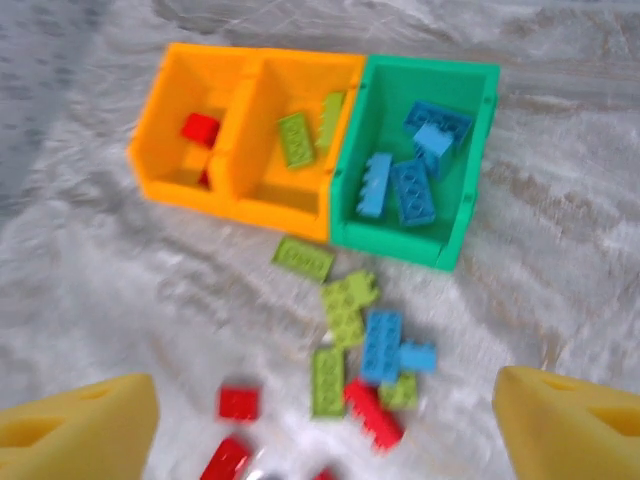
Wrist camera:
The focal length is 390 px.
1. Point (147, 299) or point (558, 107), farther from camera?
Point (147, 299).
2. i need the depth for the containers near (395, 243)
14.2 in.
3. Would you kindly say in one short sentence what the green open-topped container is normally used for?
It is normally used for holding and sorting small items.
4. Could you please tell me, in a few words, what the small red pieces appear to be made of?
Hard, shiny plastic
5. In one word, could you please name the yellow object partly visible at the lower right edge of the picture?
Gripper
